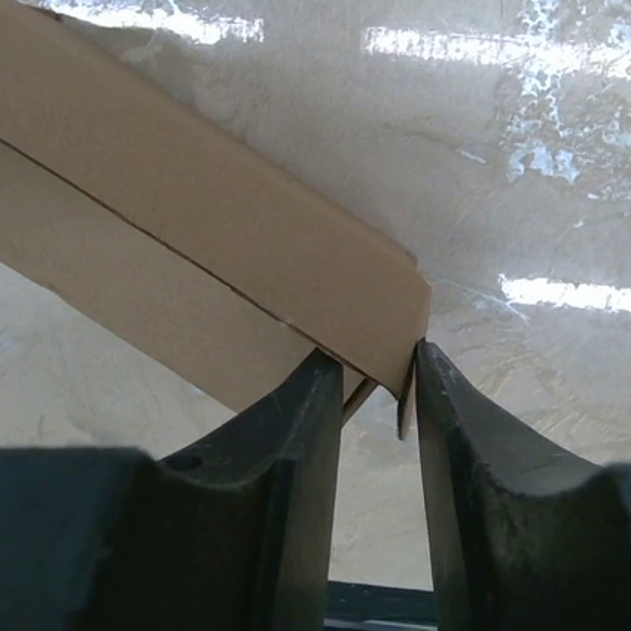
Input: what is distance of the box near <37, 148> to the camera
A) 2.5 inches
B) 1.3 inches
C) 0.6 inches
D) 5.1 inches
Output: D)
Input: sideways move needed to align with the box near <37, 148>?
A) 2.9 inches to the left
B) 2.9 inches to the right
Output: A)
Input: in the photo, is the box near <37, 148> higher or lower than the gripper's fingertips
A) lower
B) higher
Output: B)
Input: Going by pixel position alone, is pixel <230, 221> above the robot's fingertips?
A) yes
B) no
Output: A)
